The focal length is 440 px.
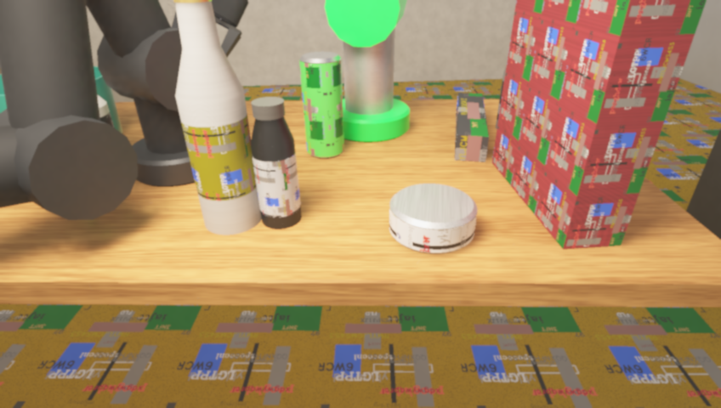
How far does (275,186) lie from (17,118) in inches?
8.73

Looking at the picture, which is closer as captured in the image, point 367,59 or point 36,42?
point 36,42

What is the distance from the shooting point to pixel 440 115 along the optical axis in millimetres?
757

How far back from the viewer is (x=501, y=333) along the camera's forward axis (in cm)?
116.2

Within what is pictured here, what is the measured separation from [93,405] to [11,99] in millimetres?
887

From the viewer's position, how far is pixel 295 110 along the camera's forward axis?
0.792 meters

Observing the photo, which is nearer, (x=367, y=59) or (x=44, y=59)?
(x=44, y=59)

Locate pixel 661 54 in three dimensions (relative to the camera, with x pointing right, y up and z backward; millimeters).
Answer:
(226, 112, -329)

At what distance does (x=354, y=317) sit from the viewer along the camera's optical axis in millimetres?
1220

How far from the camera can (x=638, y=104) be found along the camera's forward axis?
347 mm

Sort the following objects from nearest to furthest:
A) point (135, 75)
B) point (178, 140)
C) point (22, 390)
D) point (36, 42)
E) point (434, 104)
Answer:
1. point (36, 42)
2. point (135, 75)
3. point (178, 140)
4. point (434, 104)
5. point (22, 390)

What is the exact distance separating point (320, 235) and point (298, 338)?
79.4cm

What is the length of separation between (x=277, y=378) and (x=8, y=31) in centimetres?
89.5

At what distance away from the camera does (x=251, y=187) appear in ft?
1.437

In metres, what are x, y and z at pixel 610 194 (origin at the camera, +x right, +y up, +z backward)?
(0.221, 0.009, -0.388)

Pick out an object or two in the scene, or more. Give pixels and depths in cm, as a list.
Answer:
- box [471, 128]: 59.3 cm
- bottle [275, 165]: 41.7 cm
- can [432, 218]: 40.1 cm

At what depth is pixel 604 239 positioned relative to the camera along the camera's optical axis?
41.3 centimetres

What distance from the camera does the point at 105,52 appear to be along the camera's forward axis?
49.6cm
